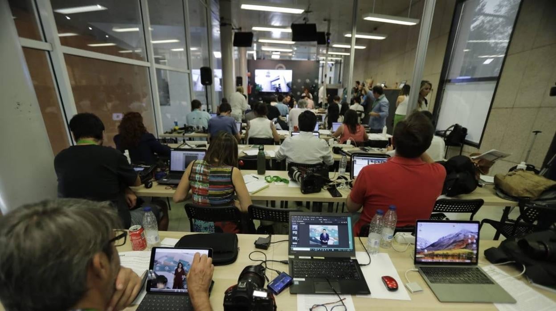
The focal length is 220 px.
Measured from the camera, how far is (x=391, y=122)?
7.76m

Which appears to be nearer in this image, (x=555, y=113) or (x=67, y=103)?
(x=67, y=103)

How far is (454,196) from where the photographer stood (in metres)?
2.33

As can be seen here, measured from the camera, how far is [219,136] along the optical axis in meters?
1.80

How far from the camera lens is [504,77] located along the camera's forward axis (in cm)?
402

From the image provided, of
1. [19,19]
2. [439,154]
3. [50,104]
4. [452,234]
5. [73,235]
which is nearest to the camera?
[73,235]

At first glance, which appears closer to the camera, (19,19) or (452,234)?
(452,234)

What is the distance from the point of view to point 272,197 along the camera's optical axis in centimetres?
221

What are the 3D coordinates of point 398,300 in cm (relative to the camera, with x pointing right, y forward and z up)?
(58, 107, -70)

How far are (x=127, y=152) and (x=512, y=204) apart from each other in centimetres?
464

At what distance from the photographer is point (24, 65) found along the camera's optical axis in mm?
1861

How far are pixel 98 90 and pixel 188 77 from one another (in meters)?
3.42

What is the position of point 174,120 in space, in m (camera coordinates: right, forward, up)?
(-2.72, 5.83, 0.93)

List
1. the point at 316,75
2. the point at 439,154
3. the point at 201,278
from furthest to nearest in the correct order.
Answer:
the point at 316,75 → the point at 439,154 → the point at 201,278

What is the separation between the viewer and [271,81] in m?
14.2

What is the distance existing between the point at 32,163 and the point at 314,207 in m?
3.20

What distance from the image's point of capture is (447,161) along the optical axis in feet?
8.02

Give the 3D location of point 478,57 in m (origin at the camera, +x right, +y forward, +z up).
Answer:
(4.26, 4.72, 2.09)

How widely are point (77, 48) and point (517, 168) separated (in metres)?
5.48

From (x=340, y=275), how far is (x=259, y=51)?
17.1 metres

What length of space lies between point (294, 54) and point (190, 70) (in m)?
12.3

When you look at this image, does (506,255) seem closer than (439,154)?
Yes

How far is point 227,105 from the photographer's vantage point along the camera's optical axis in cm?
455
